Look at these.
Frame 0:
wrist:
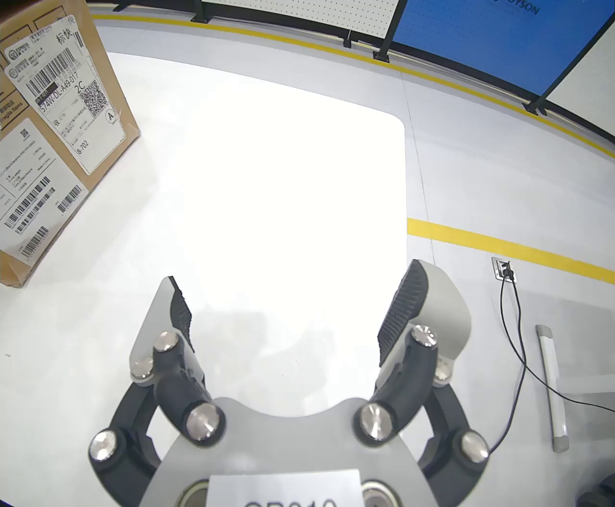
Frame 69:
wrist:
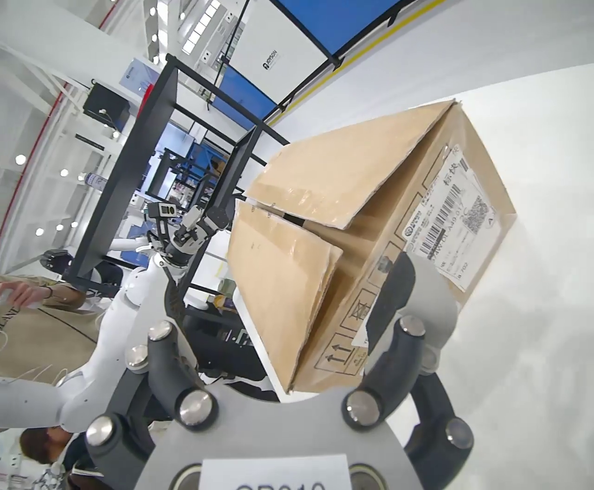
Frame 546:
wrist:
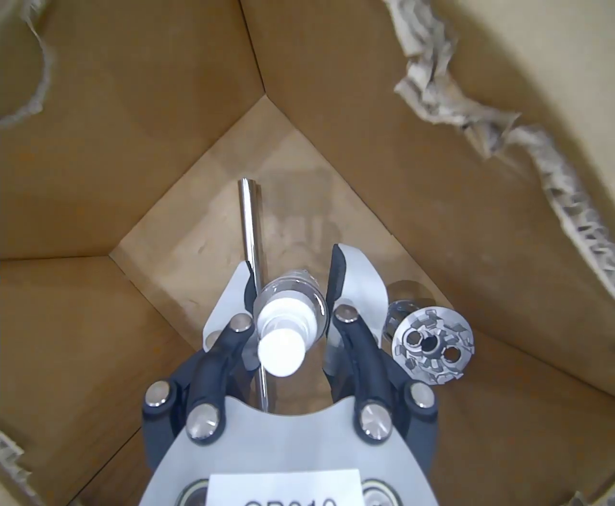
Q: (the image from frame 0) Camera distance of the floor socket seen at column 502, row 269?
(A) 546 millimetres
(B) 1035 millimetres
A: B
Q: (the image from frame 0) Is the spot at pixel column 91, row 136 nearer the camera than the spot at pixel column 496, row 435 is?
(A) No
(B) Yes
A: B
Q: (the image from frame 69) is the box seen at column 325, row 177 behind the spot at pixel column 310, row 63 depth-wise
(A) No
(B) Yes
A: A
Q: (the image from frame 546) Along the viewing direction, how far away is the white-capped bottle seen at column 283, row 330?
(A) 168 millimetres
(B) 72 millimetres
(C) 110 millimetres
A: B
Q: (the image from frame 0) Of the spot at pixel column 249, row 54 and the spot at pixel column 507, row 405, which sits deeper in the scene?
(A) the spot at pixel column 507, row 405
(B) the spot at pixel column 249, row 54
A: B
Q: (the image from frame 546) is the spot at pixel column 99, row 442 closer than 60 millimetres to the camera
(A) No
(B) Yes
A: A
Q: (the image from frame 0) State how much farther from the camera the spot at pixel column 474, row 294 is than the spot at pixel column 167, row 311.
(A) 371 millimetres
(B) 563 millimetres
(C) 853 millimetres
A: C
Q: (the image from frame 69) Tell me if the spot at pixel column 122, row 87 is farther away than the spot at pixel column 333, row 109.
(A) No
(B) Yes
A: B
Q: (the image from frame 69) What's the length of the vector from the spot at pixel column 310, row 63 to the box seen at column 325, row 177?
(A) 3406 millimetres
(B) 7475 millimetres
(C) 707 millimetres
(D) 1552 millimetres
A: A
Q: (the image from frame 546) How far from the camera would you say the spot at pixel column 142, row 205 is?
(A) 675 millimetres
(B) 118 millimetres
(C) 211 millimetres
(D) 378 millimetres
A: C
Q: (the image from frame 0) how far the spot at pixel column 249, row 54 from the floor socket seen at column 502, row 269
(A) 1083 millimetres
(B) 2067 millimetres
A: B
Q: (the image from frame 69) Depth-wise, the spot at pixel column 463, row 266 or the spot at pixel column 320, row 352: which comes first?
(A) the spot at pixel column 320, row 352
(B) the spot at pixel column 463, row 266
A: A
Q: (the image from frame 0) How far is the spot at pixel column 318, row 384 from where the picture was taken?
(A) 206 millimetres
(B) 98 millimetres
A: A
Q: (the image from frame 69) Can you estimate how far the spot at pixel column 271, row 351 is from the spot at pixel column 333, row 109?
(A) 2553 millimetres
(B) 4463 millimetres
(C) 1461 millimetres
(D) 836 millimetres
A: A
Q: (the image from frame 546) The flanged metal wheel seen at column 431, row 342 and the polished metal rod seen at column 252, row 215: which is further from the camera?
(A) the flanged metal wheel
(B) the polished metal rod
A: B
